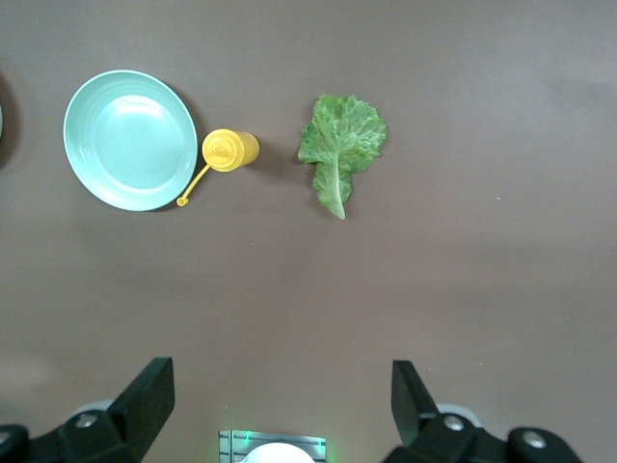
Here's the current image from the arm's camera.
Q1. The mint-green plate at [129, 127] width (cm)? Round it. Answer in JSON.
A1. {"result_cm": 19}

